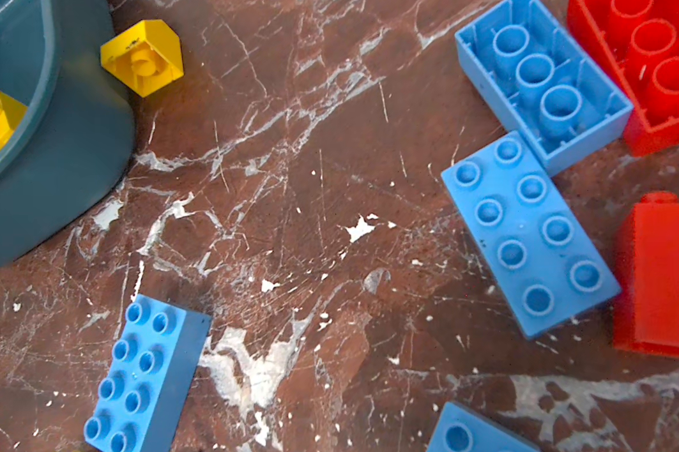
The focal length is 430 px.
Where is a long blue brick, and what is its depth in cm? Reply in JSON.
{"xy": [554, 99], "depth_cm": 15.8}
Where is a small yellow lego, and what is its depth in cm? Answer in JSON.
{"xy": [140, 57], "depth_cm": 24.6}
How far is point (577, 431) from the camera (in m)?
0.14
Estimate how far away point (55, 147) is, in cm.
20.9
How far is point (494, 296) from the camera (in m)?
0.17
